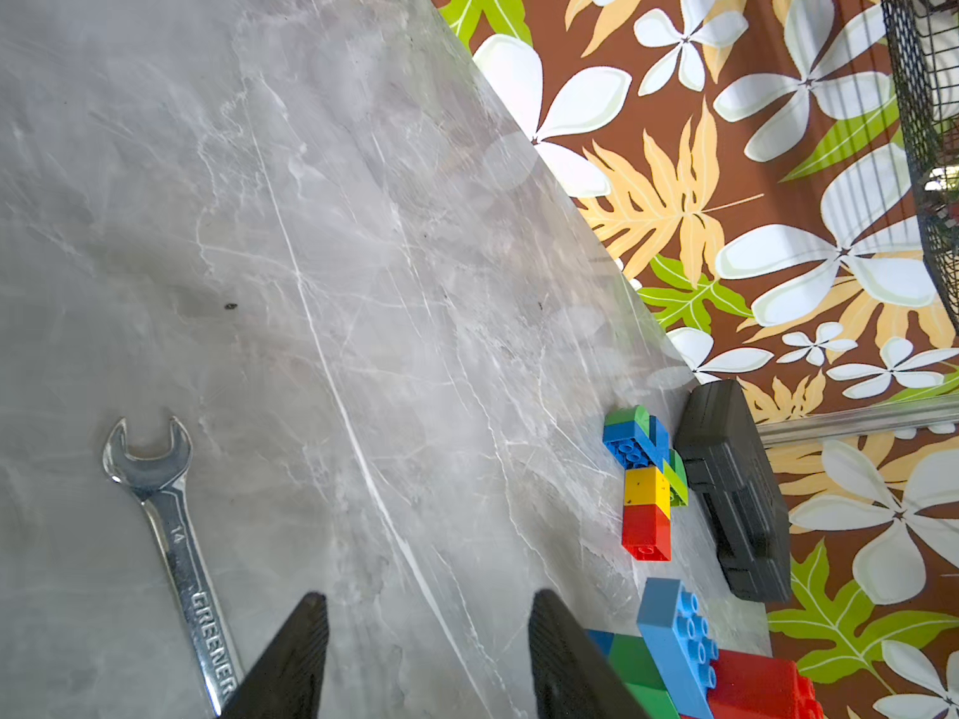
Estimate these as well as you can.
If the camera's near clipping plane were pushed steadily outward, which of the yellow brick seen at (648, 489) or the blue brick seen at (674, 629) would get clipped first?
The blue brick.
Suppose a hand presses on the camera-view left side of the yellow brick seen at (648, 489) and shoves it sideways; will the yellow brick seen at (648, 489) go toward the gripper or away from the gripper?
Away from the gripper.
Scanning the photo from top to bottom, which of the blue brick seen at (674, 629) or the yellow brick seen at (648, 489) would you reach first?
The yellow brick.
